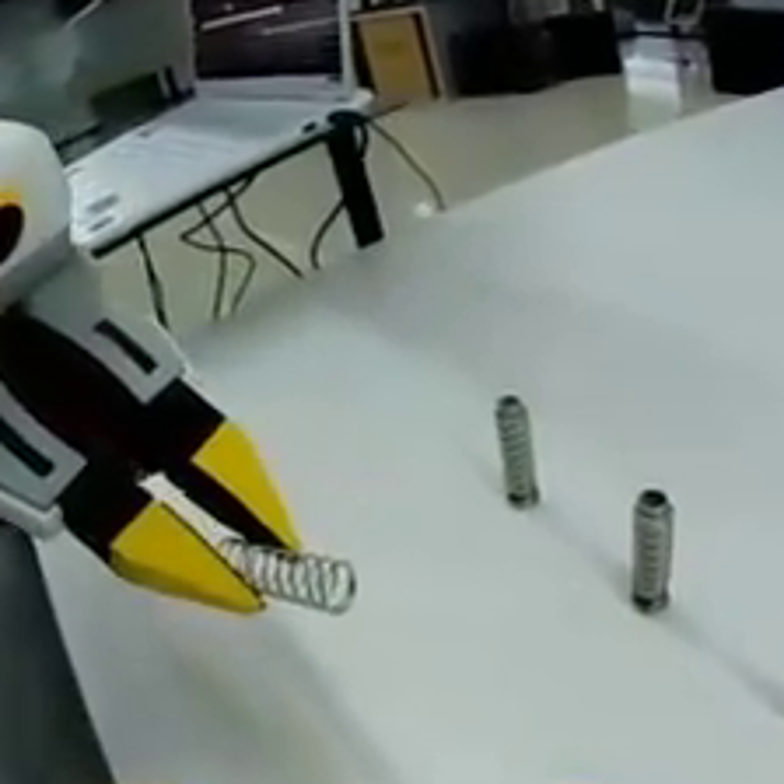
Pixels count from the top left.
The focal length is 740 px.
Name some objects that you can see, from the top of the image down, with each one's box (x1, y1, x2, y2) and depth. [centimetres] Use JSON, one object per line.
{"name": "wooden cabinet", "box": [354, 4, 441, 108], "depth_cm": 448.4}
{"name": "white desk", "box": [70, 84, 368, 252], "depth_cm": 59.1}

